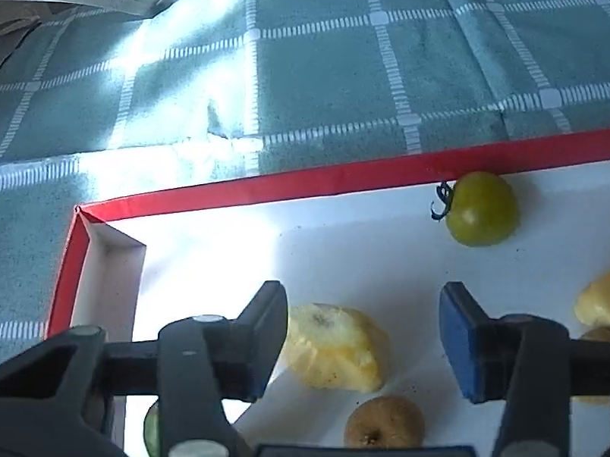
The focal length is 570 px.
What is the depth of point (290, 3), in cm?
41.2
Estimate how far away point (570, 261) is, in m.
0.252
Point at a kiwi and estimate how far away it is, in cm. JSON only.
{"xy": [384, 422], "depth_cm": 18.8}
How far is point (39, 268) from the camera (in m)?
0.272
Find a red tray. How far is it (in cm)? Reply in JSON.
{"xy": [399, 172], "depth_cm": 26.7}
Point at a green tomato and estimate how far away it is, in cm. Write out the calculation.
Location: (482, 210)
Edges: (482, 171), (482, 246)
Apparent size = 246 - 171 = 75 px
Real size ≈ 3.4 cm
Depth = focal length × real size / apparent size = 570 × 3.4 / 75 = 25.8 cm
